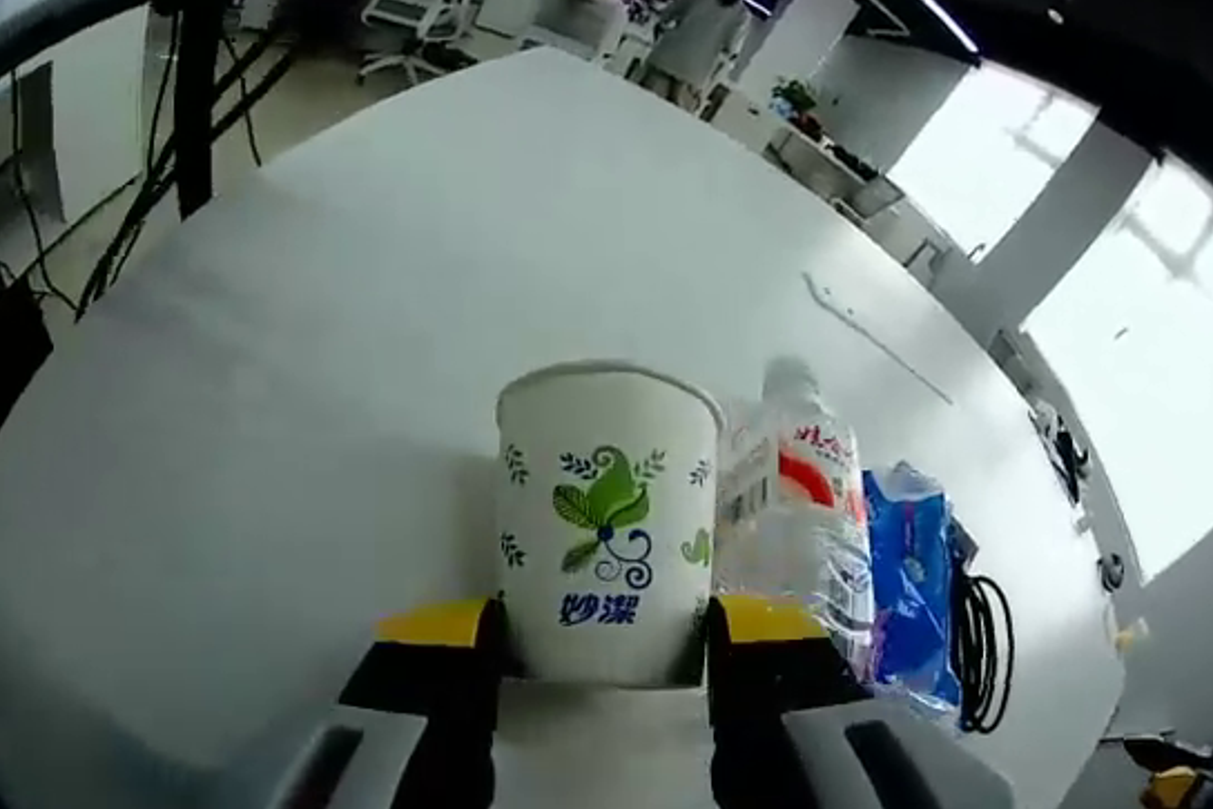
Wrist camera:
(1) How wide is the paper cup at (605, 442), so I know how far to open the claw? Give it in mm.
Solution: My estimate is 52 mm.
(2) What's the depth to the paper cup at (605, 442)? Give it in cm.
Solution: Approximately 10.8 cm.
